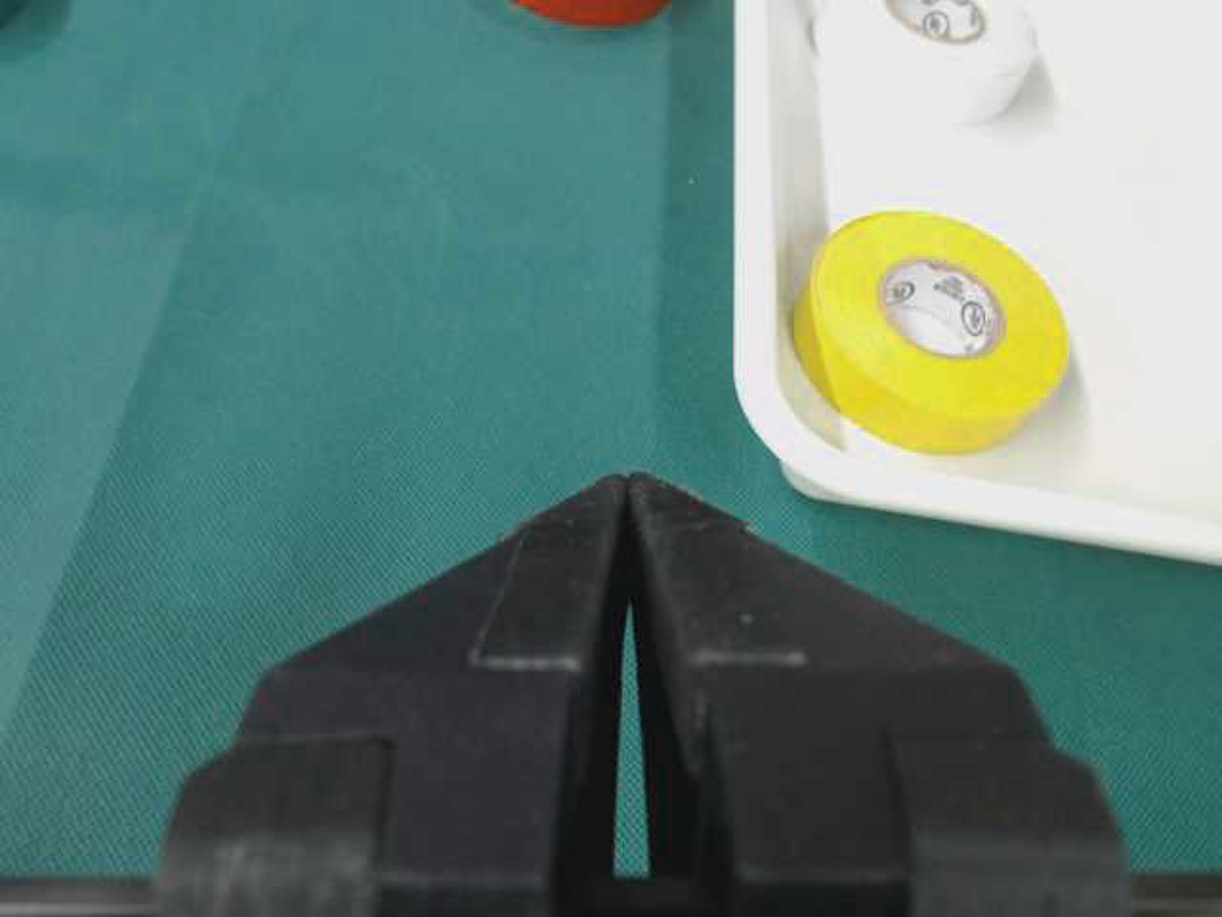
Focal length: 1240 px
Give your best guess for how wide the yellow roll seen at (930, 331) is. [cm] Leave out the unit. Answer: 7.0
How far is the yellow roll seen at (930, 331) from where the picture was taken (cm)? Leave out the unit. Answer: 33.8
